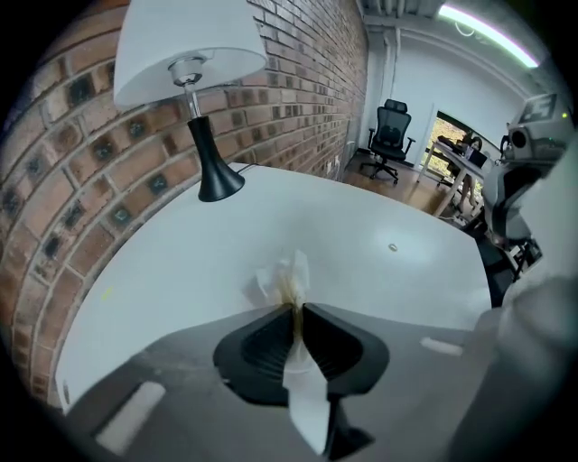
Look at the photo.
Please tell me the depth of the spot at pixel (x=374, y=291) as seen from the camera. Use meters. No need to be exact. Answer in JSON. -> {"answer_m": 0.12}
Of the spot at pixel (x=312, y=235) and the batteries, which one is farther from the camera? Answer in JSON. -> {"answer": null}
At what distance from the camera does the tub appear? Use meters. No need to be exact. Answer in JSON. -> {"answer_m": null}
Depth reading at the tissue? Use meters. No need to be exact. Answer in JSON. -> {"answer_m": 0.13}
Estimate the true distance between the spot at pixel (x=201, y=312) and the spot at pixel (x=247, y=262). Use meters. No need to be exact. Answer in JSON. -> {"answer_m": 0.07}
